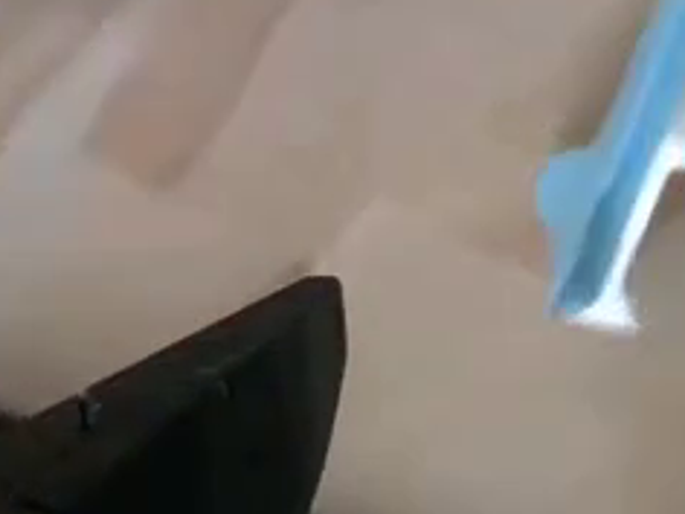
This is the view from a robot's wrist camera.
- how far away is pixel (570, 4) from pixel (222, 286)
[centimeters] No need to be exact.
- 9 cm
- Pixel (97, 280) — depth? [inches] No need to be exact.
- 8 in
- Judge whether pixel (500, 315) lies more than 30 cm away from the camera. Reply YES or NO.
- NO
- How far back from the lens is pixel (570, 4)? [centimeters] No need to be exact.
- 13 cm
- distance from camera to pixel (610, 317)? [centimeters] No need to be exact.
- 14 cm
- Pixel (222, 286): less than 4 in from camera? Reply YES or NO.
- NO
